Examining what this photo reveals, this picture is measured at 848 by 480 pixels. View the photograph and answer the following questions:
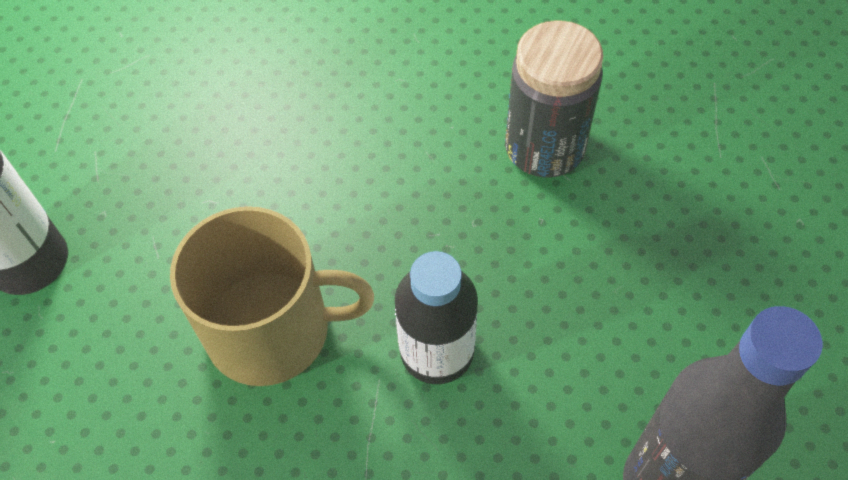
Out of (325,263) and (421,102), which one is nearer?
(325,263)

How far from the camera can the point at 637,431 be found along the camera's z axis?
23.72 inches

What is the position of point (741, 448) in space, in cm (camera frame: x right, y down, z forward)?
(15.5, 10.2, 44.0)

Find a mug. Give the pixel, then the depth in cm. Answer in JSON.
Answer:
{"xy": [251, 287], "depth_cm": 65.8}

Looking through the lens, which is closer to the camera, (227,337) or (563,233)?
(227,337)

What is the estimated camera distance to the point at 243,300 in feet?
2.141

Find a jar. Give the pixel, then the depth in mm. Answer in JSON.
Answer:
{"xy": [553, 98], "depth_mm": 621}

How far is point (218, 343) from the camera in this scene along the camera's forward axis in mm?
566

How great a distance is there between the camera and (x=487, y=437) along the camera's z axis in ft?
1.977

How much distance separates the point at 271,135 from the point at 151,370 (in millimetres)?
213

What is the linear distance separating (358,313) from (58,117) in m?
0.326

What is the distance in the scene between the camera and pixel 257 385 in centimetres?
62.3

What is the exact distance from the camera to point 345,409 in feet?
2.015

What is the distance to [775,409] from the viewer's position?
0.426 m

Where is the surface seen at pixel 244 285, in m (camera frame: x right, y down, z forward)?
(-0.131, 0.033, 0.659)

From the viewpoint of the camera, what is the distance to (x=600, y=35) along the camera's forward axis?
778mm

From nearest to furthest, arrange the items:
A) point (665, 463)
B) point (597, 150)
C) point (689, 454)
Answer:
point (689, 454), point (665, 463), point (597, 150)

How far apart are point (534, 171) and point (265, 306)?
0.748 feet

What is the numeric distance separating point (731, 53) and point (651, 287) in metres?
0.241
